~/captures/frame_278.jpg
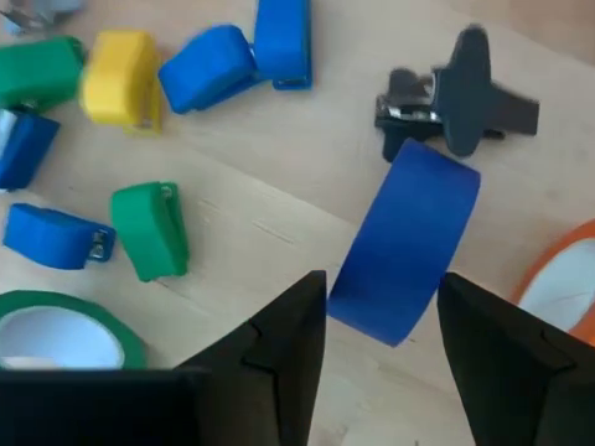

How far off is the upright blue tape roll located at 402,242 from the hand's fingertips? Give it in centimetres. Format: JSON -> {"value_cm": 1.8}
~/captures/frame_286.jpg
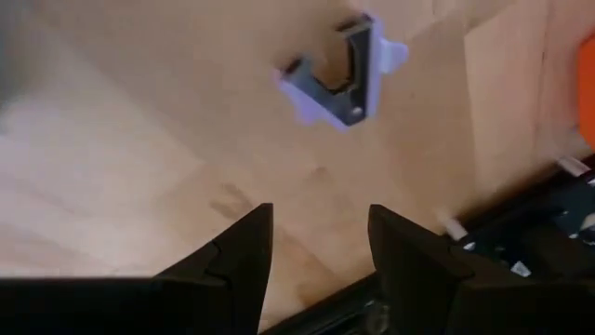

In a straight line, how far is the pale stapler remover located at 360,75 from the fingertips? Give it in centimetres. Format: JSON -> {"value_cm": 6.2}
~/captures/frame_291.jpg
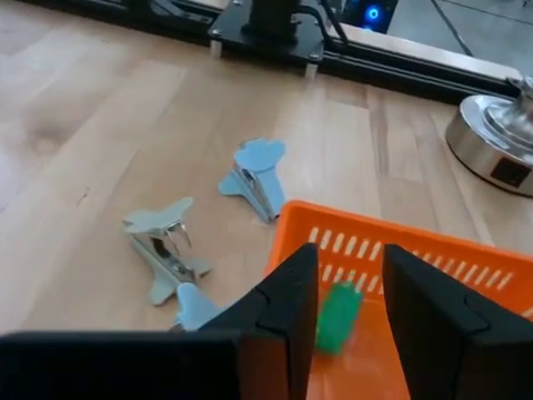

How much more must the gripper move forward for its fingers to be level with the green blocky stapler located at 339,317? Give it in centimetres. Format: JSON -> {"value_cm": 5.9}
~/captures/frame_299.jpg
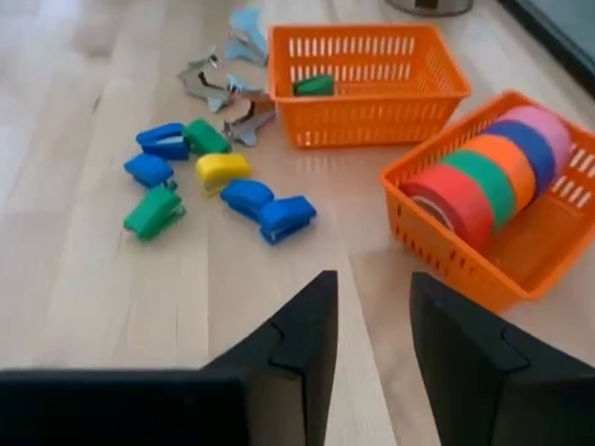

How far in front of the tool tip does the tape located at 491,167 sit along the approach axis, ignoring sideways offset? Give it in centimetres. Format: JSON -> {"value_cm": 14.4}
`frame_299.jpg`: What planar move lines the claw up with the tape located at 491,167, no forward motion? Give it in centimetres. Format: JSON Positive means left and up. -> {"left_cm": -8.0, "up_cm": 0.1}
